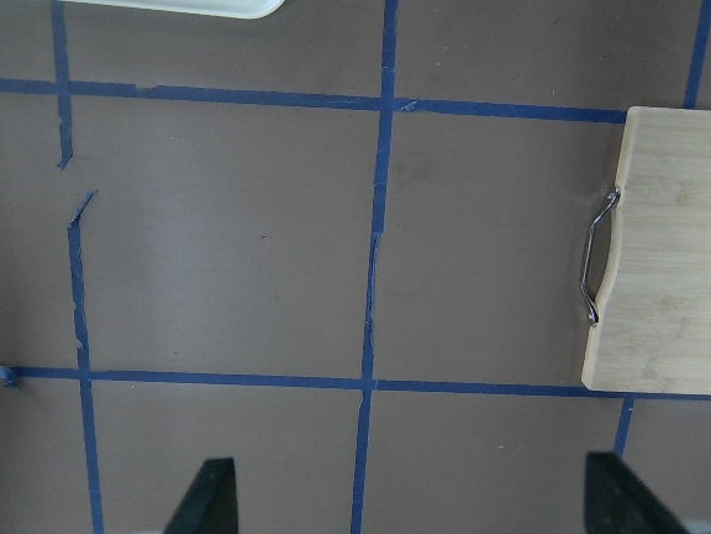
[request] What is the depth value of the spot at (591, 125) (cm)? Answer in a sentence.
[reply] From where the picture was taken, the spot at (591, 125) is about 44 centimeters away.
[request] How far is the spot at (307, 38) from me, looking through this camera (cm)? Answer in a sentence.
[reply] The spot at (307, 38) appears at a camera distance of 42 centimeters.
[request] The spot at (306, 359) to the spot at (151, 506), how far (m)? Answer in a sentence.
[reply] Between the spot at (306, 359) and the spot at (151, 506), the distance is 0.21 meters.
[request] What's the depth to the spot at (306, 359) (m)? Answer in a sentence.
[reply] The z-distance from the camera to the spot at (306, 359) is 0.50 meters.
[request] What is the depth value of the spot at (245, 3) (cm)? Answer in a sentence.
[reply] From the viewpoint of this photo, the spot at (245, 3) is 41 centimeters away.
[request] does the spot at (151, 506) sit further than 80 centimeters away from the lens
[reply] No.
